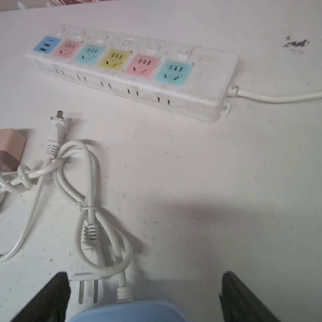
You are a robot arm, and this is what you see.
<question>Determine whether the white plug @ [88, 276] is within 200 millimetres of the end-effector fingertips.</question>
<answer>Yes.</answer>
